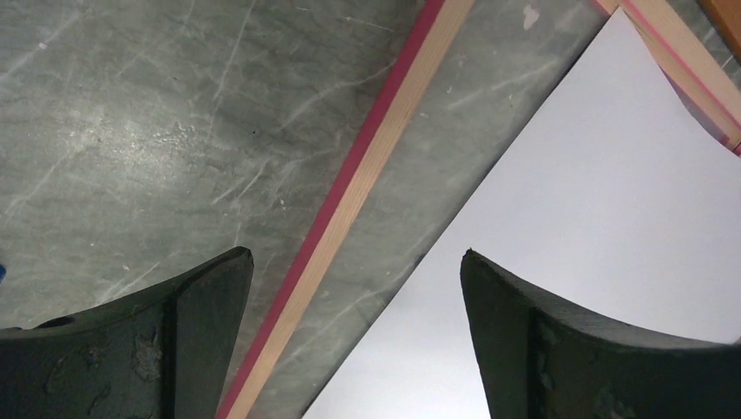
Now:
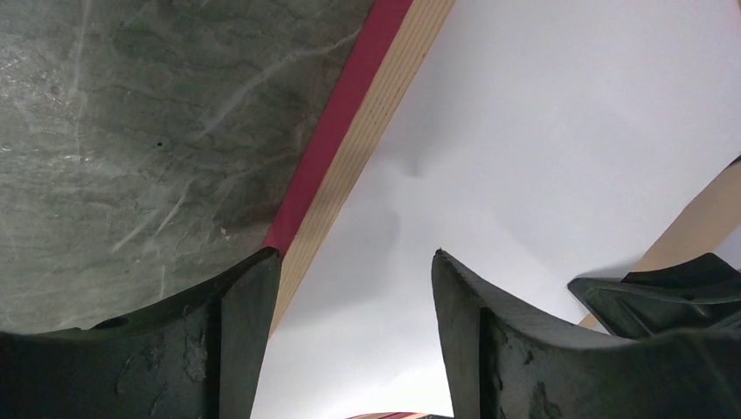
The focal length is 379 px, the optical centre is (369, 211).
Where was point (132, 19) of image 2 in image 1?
[253, 59]
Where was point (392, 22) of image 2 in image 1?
[398, 66]
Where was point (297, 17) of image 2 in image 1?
[342, 62]
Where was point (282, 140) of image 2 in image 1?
[327, 140]
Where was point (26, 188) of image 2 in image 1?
[178, 151]
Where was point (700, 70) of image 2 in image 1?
[663, 121]
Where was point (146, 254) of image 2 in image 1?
[231, 210]
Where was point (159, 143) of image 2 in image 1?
[253, 132]
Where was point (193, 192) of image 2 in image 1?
[267, 168]
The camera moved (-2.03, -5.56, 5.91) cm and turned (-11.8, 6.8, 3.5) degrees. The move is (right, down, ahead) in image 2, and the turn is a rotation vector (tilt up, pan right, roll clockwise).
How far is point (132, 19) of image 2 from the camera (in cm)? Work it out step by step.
Match in image 1: (253, 59)
Lens distortion: small
Without the rotation = (253, 59) rotated by (11.8, -6.8, -3.5) degrees = (171, -42)
Parallax in y = -42 - 19 = -61 px
Pixels from centre = -42 - 211 = -253 px
Depth = (focal length * move down - pixels from centre * move ahead) / parallax = (379 * (-5.56) - (-253) * 5.91) / (-61) = (-2107.24 - (-1495.23)) / (-61) = -612.01 / (-61) = 10.0 cm
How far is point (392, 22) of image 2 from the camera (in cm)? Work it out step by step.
Match in image 1: (398, 66)
Lens distortion: small
Without the rotation = (398, 66) rotated by (11.8, -6.8, -3.5) degrees = (341, -33)
Parallax in y = -33 - 22 = -55 px
Pixels from centre = -33 - 211 = -244 px
Depth = (focal length * move down - pixels from centre * move ahead) / parallax = (379 * (-5.56) - (-244) * 5.91) / (-55) = (-2107.24 - (-1442.04)) / (-55) = -665.2 / (-55) = 12.1 cm
